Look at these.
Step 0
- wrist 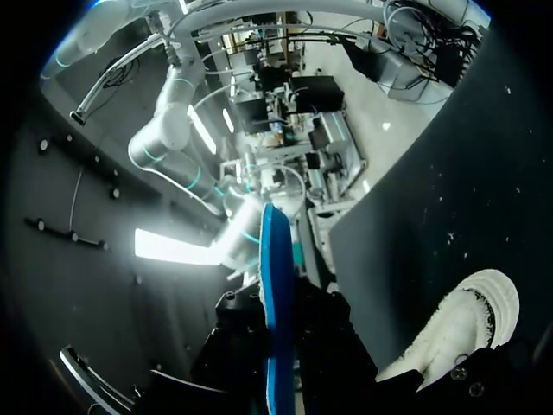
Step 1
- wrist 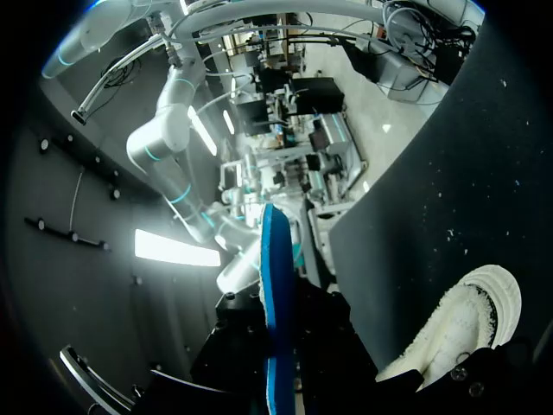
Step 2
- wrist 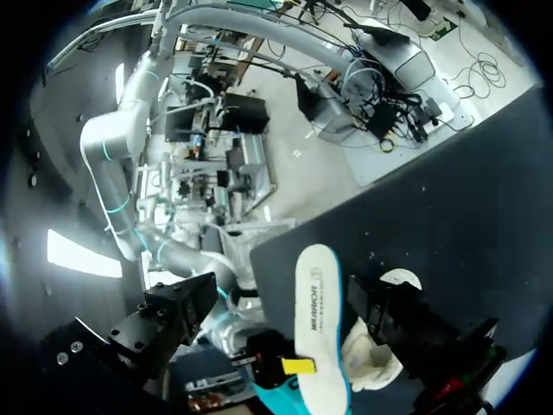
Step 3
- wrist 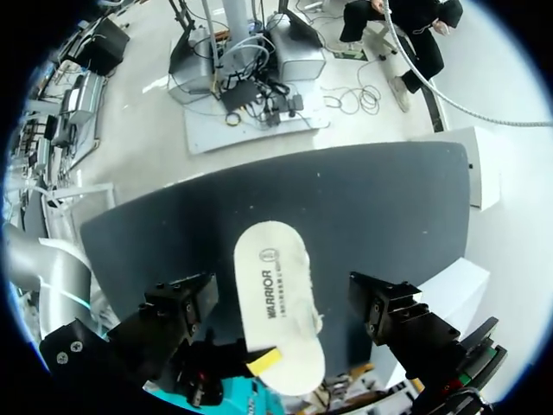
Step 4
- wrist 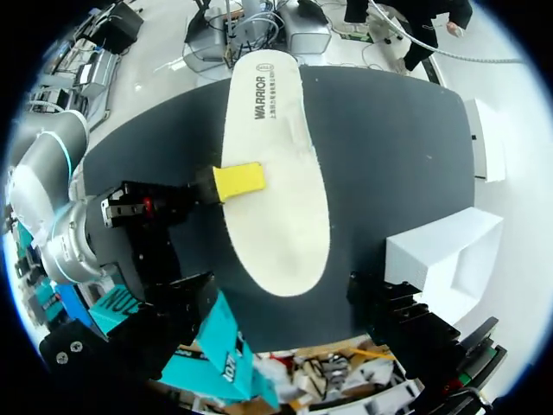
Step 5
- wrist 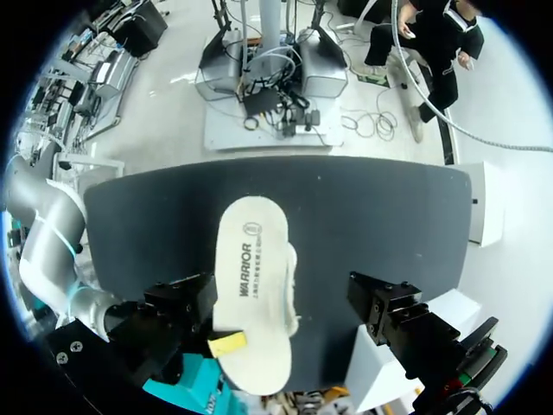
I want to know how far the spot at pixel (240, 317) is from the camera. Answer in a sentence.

The depth of the spot at pixel (240, 317) is 0.5 ft.

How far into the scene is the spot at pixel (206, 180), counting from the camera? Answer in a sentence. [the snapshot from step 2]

The spot at pixel (206, 180) lies at roughly 12.0 ft from the camera.

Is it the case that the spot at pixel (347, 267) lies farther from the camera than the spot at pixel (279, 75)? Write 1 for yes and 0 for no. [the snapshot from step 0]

0

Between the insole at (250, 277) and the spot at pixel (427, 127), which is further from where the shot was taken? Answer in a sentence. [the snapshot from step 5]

Of the pair the spot at pixel (427, 127) and the insole at (250, 277), the one farther out is the spot at pixel (427, 127).

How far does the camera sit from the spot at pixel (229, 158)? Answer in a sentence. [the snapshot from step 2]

The distance between the lens and the spot at pixel (229, 158) is 6.2 ft.

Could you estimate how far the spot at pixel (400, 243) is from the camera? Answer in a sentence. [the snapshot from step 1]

From the lens, the spot at pixel (400, 243) is about 0.7 ft away.

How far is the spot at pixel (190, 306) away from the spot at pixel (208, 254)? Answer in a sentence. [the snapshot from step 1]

Going straight from the spot at pixel (190, 306) to the spot at pixel (208, 254) covers 4.1 ft.

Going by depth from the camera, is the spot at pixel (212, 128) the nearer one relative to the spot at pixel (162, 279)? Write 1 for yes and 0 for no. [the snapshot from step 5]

0

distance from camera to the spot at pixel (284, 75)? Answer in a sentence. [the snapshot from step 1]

The distance between the lens and the spot at pixel (284, 75) is 10.2 ft.

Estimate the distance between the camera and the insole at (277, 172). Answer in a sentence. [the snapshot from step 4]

From the look of it, the insole at (277, 172) is 0.5 ft from the camera.

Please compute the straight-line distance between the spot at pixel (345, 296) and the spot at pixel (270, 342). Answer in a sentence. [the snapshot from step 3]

Going straight from the spot at pixel (345, 296) to the spot at pixel (270, 342) covers 0.8 ft.

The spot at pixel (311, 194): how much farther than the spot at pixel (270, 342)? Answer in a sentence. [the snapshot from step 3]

Relative to the camera, the spot at pixel (311, 194) is deeper than the spot at pixel (270, 342) by 0.5 ft.

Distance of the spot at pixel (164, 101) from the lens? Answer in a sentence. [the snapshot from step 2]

The spot at pixel (164, 101) sits 11.6 ft from the camera.

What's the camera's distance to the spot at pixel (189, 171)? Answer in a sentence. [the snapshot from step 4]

The distance between the lens and the spot at pixel (189, 171) is 1.0 ft.

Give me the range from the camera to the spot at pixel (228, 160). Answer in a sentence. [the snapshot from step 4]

The spot at pixel (228, 160) appears at a camera distance of 0.5 ft.

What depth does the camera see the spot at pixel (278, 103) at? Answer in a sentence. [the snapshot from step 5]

From where the picture was taken, the spot at pixel (278, 103) is about 2.9 ft away.

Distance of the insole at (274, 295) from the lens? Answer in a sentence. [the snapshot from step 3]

Along the camera's viewing axis, the insole at (274, 295) is 0.5 ft out.

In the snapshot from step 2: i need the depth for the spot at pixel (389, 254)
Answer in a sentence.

The distance from the camera to the spot at pixel (389, 254) is 0.8 ft.

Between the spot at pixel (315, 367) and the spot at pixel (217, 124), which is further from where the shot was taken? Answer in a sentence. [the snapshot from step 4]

Of the spot at pixel (217, 124) and the spot at pixel (315, 367), the camera is farther from the spot at pixel (315, 367).

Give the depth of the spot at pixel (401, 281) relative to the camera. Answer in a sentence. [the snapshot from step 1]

Seen from the camera, the spot at pixel (401, 281) lies at a depth of 0.7 ft.

